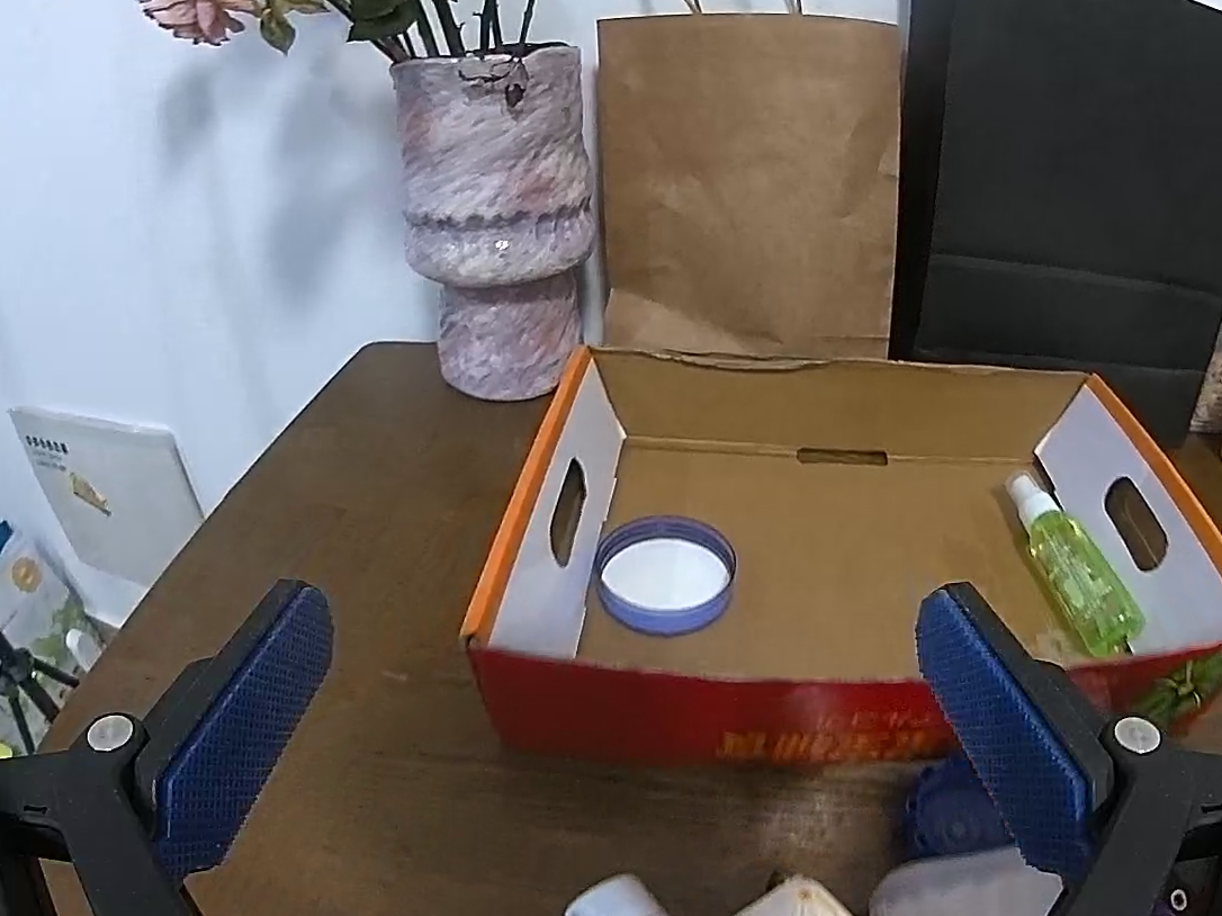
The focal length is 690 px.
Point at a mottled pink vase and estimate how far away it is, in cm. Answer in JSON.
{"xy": [499, 208], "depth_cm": 39.9}
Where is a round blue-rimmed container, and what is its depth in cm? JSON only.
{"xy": [692, 600], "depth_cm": 29.7}
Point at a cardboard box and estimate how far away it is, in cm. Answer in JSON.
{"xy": [854, 483], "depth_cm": 39.1}
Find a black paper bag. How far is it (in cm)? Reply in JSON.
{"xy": [1079, 111], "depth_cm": 32.9}
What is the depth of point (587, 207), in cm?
45.4
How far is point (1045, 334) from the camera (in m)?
0.392
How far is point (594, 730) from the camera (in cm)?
22.8
